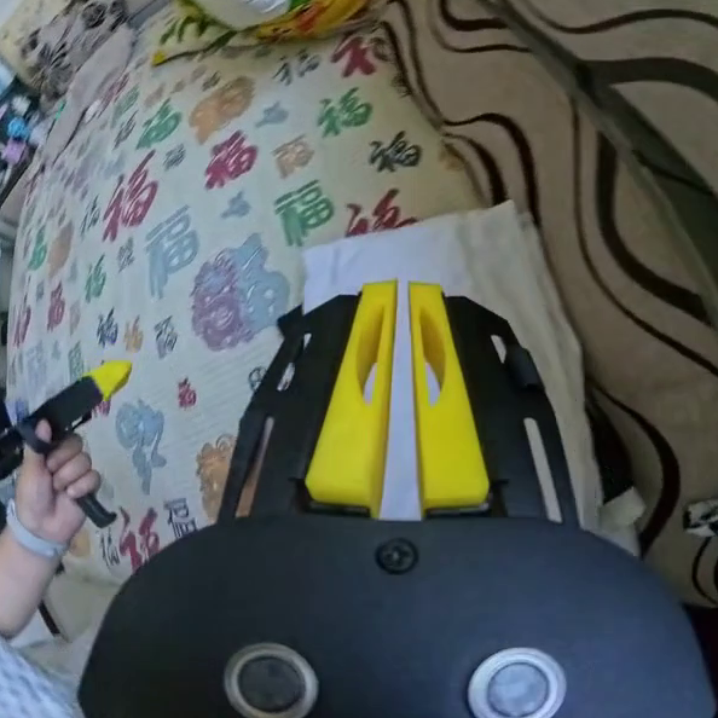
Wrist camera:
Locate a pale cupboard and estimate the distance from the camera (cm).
No pale cupboard in view
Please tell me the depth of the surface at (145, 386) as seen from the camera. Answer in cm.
52.6 cm
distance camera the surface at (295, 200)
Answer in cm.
47.1 cm
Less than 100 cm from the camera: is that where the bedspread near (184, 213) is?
Yes
